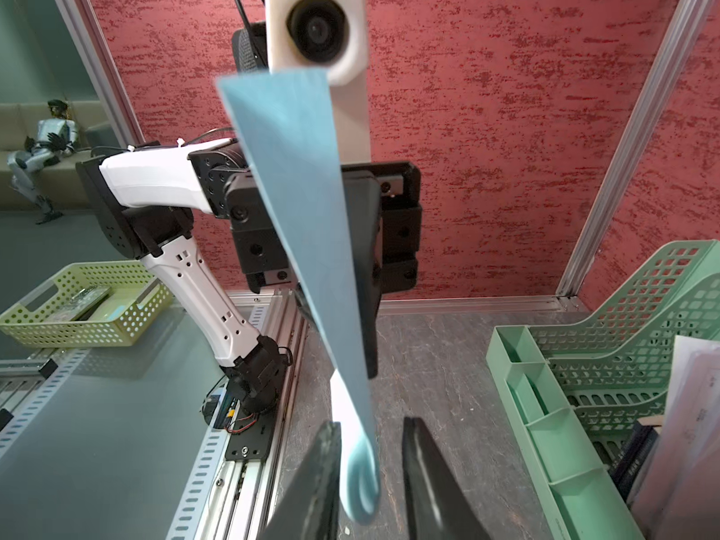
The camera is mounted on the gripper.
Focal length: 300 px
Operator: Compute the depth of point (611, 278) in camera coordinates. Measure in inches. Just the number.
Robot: 27.4
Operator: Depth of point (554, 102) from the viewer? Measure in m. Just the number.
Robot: 0.577
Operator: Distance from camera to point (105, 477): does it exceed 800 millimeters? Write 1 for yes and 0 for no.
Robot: 0
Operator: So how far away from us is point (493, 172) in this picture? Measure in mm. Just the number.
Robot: 656
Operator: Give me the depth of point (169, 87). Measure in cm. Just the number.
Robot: 57.0
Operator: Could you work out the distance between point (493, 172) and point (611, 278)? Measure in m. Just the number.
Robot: 0.374
